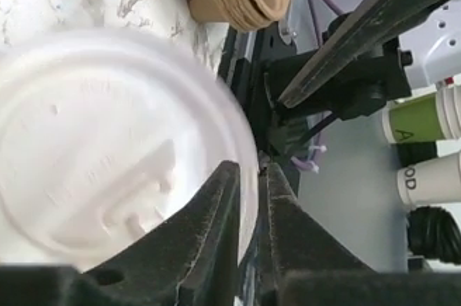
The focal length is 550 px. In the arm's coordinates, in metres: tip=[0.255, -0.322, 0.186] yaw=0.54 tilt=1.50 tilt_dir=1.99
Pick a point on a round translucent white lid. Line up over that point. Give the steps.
Round translucent white lid: pixel (94, 131)
Going straight down, the gripper lands at: (118, 207)
Error right in the picture ≈ -0.013 m
Error up in the picture ≈ 0.021 m
Picture right, in the arm's axes = (cos(yaw), sin(yaw)) = (cos(0.54), sin(0.54)) = (0.858, 0.514)
Picture up, in the arm's axes = (-sin(yaw), cos(yaw)) = (-0.514, 0.858)
Move = error right * picture right + error up * picture up = -0.013 * (0.858, 0.514) + 0.021 * (-0.514, 0.858) = (-0.022, 0.011) m
New position = tip + move = (0.255, -0.322) + (-0.022, 0.011) = (0.233, -0.311) m
Distance to move = sqrt((-0.022)^2 + 0.011^2) = 0.025 m
Lined up before the move (within 0.02 m)? 0.025 >= 0.02, so no
